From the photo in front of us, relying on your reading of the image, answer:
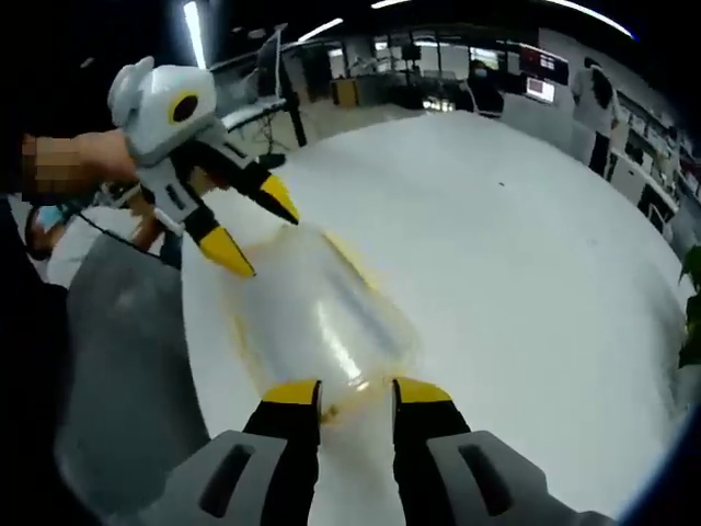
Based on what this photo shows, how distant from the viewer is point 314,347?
21.9 cm

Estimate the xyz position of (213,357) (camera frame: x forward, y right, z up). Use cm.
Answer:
(21.9, -16.3, -10.2)

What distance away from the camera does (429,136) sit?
56.1 centimetres

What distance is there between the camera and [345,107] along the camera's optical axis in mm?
4050

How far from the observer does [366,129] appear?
64.6 cm

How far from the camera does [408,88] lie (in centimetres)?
358.8

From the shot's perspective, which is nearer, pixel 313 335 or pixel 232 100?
pixel 313 335

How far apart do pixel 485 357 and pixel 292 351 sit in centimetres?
19.2

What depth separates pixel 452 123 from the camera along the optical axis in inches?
26.02

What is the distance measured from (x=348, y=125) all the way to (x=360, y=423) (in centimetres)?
374.0

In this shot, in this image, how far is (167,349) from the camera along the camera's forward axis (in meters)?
0.22

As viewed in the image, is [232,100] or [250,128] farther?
[232,100]

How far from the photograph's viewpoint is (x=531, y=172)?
0.41m

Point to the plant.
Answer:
(690,318)

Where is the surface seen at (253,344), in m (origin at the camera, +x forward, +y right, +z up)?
(0.228, -0.110, -0.082)

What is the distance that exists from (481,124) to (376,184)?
666mm

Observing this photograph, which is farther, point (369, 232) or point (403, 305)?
point (369, 232)

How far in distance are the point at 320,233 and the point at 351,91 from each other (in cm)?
480.7
